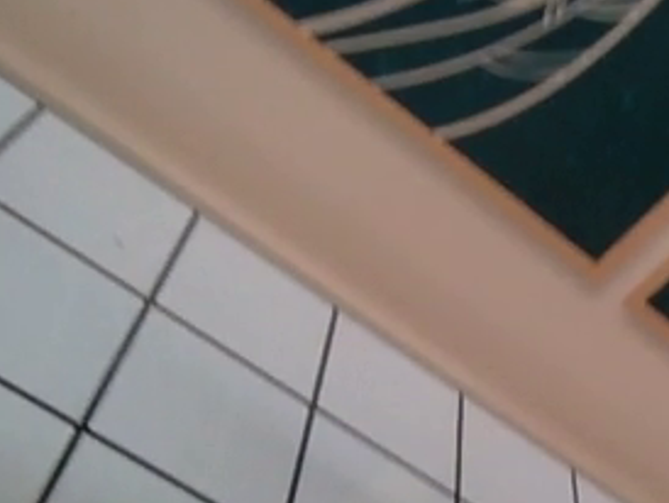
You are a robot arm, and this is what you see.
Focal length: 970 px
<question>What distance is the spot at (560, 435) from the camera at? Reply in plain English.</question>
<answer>By my estimate, the spot at (560, 435) is 65.1 centimetres from the camera.</answer>
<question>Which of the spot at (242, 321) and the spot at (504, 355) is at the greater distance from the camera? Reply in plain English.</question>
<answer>Of the spot at (242, 321) and the spot at (504, 355), the more distant from the viewpoint is the spot at (504, 355).</answer>
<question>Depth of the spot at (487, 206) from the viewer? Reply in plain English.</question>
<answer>From where the picture was taken, the spot at (487, 206) is about 59.7 centimetres away.</answer>
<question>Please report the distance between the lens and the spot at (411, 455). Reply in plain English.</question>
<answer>The spot at (411, 455) lies at roughly 53.3 centimetres from the camera.</answer>
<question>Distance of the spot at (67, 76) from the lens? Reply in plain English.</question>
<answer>The distance between the lens and the spot at (67, 76) is 59.1 centimetres.</answer>
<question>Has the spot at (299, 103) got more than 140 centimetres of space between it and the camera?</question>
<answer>No</answer>
